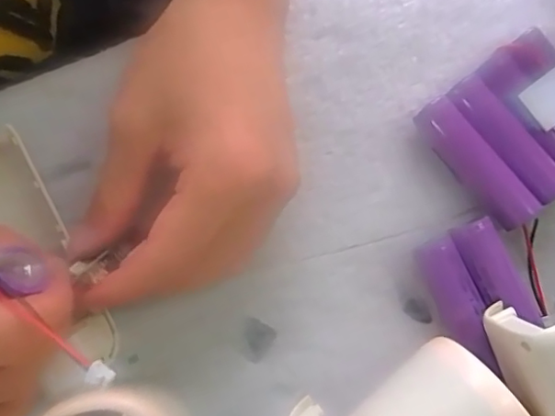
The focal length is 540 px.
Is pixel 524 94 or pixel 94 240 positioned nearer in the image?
pixel 94 240

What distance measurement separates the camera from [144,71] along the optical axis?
19.7 cm

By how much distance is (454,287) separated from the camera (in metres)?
0.228

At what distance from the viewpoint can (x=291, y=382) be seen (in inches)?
9.23

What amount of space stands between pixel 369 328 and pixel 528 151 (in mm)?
105

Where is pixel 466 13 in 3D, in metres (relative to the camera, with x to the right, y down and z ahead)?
(0.092, -0.095, 0.263)

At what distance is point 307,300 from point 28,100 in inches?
5.92

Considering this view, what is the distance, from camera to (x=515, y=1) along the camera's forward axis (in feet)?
0.862

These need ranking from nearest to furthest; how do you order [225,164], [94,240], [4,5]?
[225,164] → [94,240] → [4,5]

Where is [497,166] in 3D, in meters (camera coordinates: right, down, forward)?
(0.097, -0.018, 0.235)

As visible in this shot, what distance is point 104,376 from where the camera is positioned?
0.146 meters

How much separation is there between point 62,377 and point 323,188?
0.431 feet

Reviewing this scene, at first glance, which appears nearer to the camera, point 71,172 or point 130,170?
point 130,170

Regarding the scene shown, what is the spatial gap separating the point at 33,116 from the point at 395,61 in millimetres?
166

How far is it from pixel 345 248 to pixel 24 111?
15.3cm

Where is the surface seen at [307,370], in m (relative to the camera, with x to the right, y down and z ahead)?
(0.013, 0.071, 0.236)

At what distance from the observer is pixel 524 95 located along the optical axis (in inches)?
9.43

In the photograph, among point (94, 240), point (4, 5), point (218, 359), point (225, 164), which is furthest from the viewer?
point (4, 5)

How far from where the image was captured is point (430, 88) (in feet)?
0.841

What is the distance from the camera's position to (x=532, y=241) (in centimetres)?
24.3

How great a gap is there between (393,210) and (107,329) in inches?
5.15

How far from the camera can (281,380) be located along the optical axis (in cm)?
23.5

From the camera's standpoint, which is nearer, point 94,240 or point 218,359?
point 94,240
